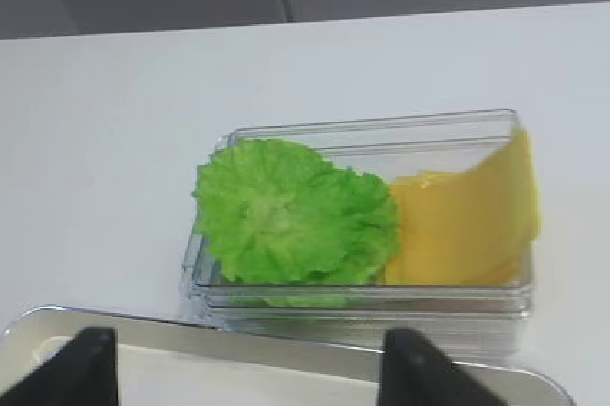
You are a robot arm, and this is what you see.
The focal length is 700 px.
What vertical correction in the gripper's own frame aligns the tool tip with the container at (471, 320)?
0.121 metres down.
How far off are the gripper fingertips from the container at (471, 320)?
0.297 metres.
